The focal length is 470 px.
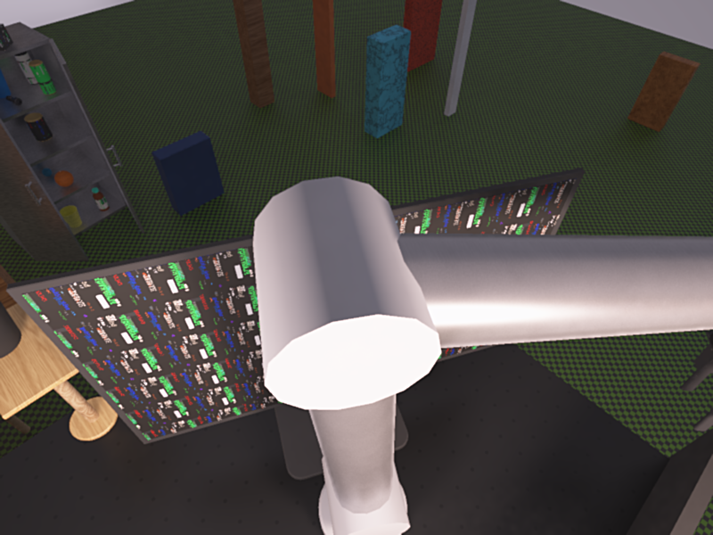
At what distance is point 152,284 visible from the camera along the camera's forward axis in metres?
0.467

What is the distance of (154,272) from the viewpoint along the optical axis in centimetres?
45.6

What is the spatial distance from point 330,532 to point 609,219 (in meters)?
2.417

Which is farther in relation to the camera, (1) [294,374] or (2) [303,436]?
(2) [303,436]

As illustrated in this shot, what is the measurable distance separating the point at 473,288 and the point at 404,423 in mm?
614

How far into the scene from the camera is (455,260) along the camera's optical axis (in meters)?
0.300

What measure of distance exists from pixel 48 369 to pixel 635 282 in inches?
27.96

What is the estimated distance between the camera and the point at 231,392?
0.667m

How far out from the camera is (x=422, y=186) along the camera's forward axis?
271.5 centimetres

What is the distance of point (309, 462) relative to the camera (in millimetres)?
801

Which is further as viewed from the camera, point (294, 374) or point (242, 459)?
point (242, 459)

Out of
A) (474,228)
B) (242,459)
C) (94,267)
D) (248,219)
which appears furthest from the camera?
(248,219)

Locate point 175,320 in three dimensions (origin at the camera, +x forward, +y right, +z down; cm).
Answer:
(51.7, -20.0, 5.9)

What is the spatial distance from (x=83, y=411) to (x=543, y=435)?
81.3 centimetres

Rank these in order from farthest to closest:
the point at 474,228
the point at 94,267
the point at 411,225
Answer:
the point at 474,228 > the point at 411,225 > the point at 94,267

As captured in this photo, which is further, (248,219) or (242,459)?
(248,219)

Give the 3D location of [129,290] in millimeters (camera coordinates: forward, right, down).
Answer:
(463, -224, 22)

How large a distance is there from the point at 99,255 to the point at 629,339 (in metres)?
2.526

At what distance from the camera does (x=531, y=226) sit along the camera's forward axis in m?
0.589

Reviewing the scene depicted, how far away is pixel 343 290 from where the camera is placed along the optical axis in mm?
250

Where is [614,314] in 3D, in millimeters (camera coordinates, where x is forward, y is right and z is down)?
(339, 187, 34)

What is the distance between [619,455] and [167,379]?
76.5cm

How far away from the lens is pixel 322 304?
0.245 m
